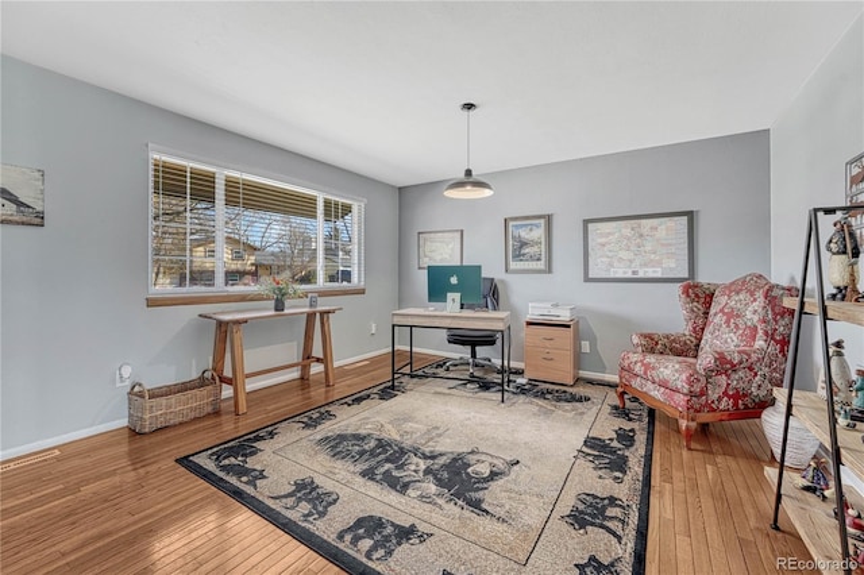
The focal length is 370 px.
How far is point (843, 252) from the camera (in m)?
1.450
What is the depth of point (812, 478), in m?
1.668
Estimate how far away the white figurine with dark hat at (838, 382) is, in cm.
150.3
